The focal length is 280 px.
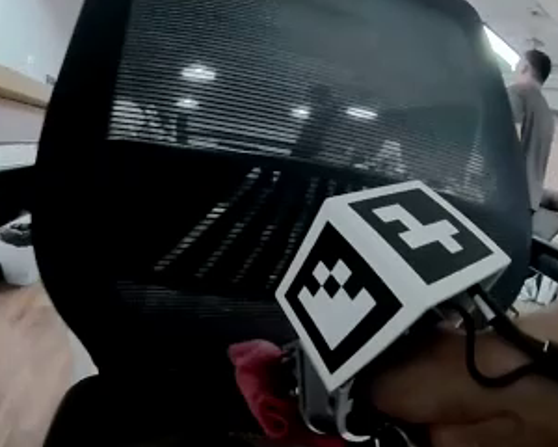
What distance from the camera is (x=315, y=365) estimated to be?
0.417 ft

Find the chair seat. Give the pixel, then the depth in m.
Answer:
(90, 427), 0.157 m

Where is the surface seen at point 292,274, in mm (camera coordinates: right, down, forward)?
(8, 26, 148)

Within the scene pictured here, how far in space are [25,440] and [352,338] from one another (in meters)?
0.827

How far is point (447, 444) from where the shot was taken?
0.334 feet

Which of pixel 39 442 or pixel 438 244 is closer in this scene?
pixel 438 244

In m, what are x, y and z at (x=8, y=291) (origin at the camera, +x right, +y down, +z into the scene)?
(-1.292, 0.261, 0.932)

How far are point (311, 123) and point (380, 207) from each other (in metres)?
0.134

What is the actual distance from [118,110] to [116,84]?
0.073 ft

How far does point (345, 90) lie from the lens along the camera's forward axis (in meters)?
0.254

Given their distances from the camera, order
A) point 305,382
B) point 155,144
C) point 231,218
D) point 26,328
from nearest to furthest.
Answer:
point 305,382 < point 155,144 < point 231,218 < point 26,328

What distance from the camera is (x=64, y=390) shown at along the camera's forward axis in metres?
0.561

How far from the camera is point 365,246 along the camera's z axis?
11.4 cm

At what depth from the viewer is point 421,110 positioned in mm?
280

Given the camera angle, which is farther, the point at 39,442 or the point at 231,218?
the point at 39,442

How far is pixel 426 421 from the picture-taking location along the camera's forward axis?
0.356 feet

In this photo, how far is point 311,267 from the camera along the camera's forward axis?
13.7 centimetres

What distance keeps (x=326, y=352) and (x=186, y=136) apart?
0.166 meters
